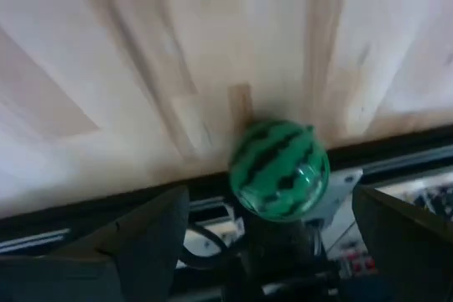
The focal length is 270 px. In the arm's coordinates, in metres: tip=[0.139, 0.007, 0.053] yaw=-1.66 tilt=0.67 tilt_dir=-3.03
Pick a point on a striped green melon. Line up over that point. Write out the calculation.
Striped green melon: at (278, 170)
Where the gripper would land: (252, 79)
Offset right in the picture ≈ 0.007 m
Offset up in the picture ≈ -0.025 m
Picture right, in the arm's axes = (cos(yaw), sin(yaw)) = (cos(-1.66), sin(-1.66)) = (-0.089, -0.996)
Picture up, in the arm's axes = (-sin(yaw), cos(yaw)) = (0.996, -0.089)
Move = offset right × picture right + offset up × picture up = 0.007 × (-0.089, -0.996) + (-0.025) × (0.996, -0.089) = (-0.026, -0.005) m
Goal = tip + move = (0.139, 0.007) + (-0.026, -0.005) = (0.113, 0.002) m
Distance to move = √((-0.026)² + (-0.005)²) = 0.026 m
Lined up already (within 0.02 m)? 0.026 ≥ 0.02, so no
